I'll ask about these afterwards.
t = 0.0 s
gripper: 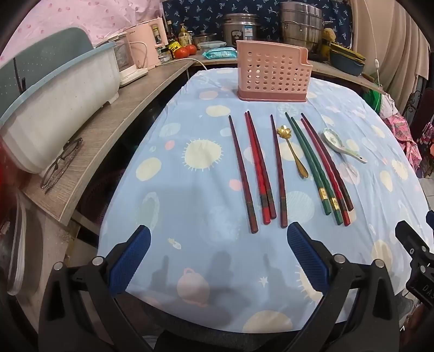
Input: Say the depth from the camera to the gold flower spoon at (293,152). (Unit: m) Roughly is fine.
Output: ~0.26 meters.
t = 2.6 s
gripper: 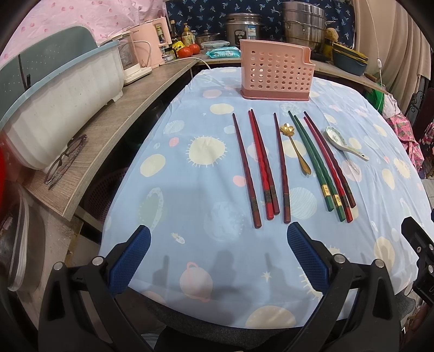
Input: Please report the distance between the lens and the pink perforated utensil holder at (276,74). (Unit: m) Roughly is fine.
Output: ~0.31 meters.
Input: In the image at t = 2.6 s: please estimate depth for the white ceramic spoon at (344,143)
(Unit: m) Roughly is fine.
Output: ~0.24 meters.
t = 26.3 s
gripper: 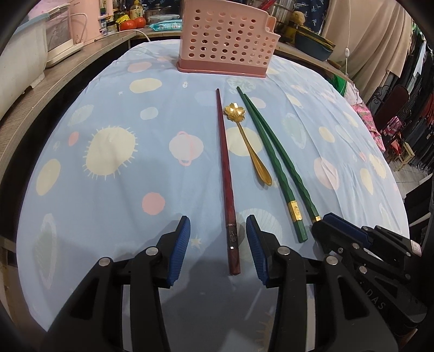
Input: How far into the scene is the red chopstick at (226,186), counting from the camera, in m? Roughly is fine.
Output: ~0.14 meters.
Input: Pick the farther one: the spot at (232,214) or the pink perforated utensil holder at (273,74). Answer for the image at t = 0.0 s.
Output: The pink perforated utensil holder at (273,74).
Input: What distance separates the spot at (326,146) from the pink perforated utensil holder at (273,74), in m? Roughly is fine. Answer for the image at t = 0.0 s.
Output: ~0.20 meters.
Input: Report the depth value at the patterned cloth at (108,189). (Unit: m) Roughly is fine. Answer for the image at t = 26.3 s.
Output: ~0.12 meters.
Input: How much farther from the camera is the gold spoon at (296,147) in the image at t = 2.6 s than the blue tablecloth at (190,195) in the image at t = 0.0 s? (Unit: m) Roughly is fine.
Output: 0.04 meters.
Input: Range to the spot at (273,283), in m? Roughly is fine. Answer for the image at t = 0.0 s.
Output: ~0.14 meters.
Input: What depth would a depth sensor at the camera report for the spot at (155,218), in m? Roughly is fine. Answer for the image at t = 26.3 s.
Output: ~0.12 meters.
